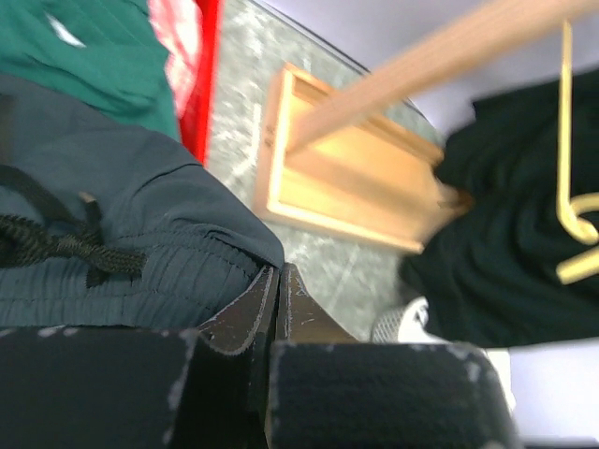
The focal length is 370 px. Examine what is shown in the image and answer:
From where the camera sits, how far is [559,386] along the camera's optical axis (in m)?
0.731

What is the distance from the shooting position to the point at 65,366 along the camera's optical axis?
0.105ft

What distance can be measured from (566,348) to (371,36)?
28.75 inches

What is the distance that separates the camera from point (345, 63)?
71.3 cm

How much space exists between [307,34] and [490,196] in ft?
1.496

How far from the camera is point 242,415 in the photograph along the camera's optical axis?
0.061 metres

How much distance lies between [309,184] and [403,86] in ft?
0.882

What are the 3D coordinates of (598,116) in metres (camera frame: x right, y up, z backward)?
(0.486, 0.179, -0.587)

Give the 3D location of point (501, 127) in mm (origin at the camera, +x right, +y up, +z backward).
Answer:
(396, 194, -708)

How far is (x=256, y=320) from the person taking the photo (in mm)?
86

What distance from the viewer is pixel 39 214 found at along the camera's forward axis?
0.600 feet

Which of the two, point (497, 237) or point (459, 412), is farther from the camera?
point (497, 237)

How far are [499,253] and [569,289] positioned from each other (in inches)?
4.81

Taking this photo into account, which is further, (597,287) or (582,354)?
(582,354)

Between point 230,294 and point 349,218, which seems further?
point 349,218

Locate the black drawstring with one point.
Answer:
(51, 245)

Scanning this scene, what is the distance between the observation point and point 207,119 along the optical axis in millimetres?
439

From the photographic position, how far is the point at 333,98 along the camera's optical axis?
0.458 metres
